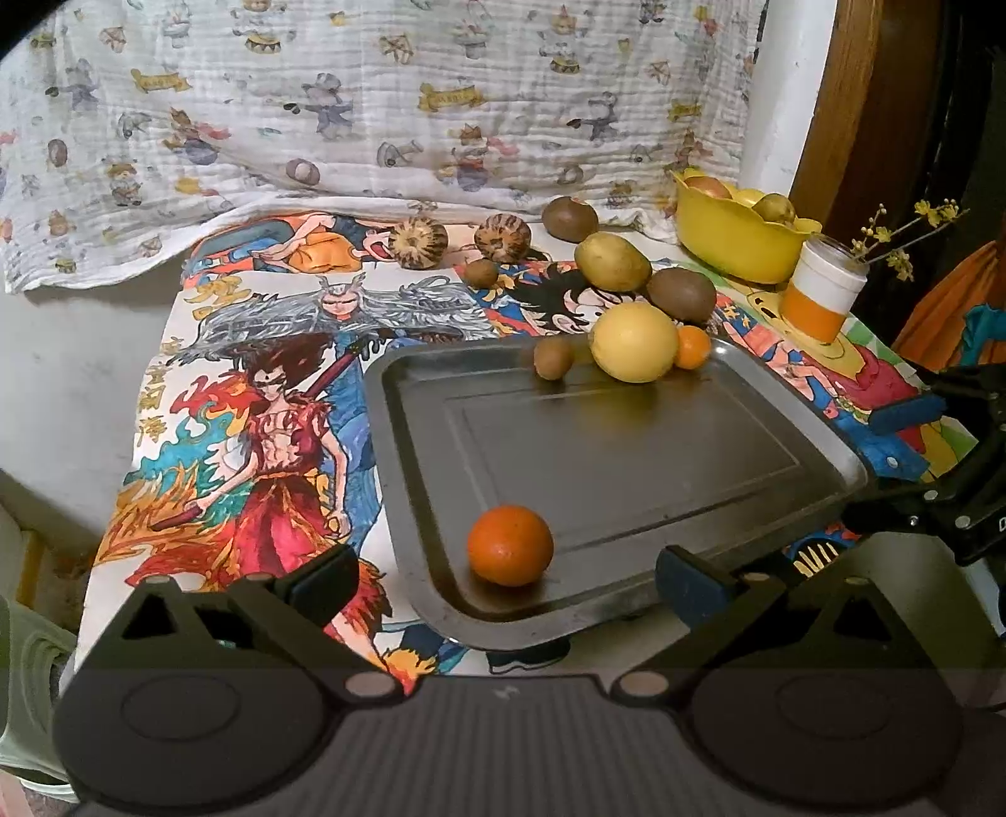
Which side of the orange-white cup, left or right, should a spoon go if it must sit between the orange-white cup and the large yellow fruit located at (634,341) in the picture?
left
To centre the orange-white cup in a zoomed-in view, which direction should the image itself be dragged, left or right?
left
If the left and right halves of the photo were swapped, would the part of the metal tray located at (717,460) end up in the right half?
no
